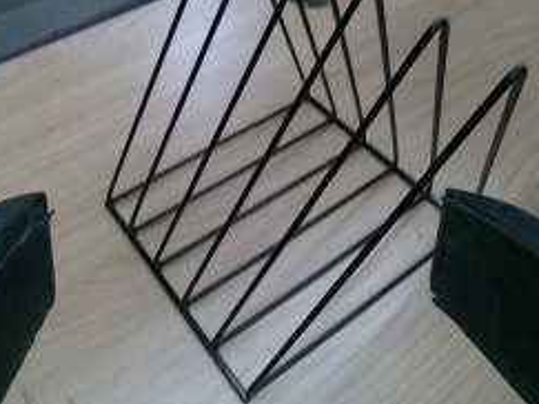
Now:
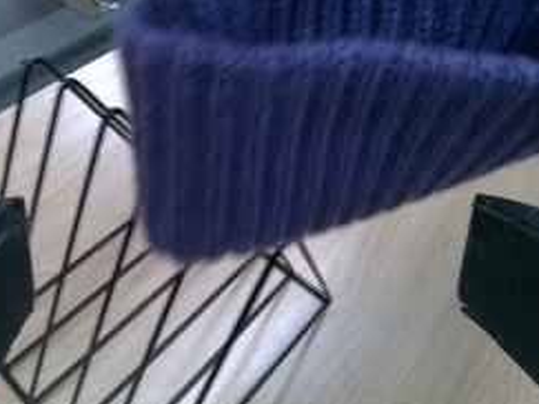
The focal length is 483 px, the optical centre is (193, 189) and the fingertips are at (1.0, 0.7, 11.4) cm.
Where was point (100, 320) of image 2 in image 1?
[245, 194]
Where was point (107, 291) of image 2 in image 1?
[257, 167]
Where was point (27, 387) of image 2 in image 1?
[153, 252]
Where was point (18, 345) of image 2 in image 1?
[150, 211]
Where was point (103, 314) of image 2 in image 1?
[248, 188]
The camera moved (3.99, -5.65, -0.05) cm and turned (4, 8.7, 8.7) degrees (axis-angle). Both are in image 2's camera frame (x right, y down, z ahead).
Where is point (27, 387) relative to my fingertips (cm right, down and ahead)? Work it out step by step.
Match in image 1: (153, 252)
Lens distortion: small
Without the rotation = (153, 252) rotated by (-4, -8.7, -8.7) degrees = (90, 300)
Shift in y = 300 - 387 = -87 px
Pixels from centre = 300 - 189 = 111 px
Depth = (focal length · move down - pixels from centre · move ahead) / shift = (483 · (-5.65) - 111 · (-0.05)) / (-87) = (-2728.95 - (-5.55)) / (-87) = -2723.4 / (-87) = 31.3 cm
Right of the camera = (x - centre x) · depth / focal length = (27 - 193) · 31.3 / 483 = -10.8 cm
Down from the camera = (y - centre y) · depth / focal length = (387 - 189) · 31.3 / 483 = 12.8 cm
From the fingertips = (right, down, depth) - fingertips = (-10.8, 12.8, 31.3) - (1.0, 0.7, 11.4) = (-11.8, 12.1, 19.9) cm
Between the fingers? no
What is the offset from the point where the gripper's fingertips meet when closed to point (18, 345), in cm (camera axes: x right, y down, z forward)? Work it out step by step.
Match in image 1: (150, 211)
Lens distortion: small
Without the rotation = (150, 211) rotated by (-4, -8.7, -8.7) degrees = (81, 258)
Shift in y = 258 - 345 = -87 px
Pixels from centre = 258 - 189 = 69 px
Depth = (focal length · move down - pixels from centre · move ahead) / shift = (483 · (-5.65) - 69 · (-0.05)) / (-87) = (-2728.95 - (-3.45)) / (-87) = -2725.5 / (-87) = 31.3 cm
Right of the camera = (x - centre x) · depth / focal length = (18 - 193) · 31.3 / 483 = -11.3 cm
Down from the camera = (y - centre y) · depth / focal length = (345 - 189) · 31.3 / 483 = 10.1 cm
From the fingertips = (right, down, depth) - fingertips = (-11.3, 10.1, 31.3) - (1.0, 0.7, 11.4) = (-12.3, 9.4, 19.9) cm
Between the fingers? no
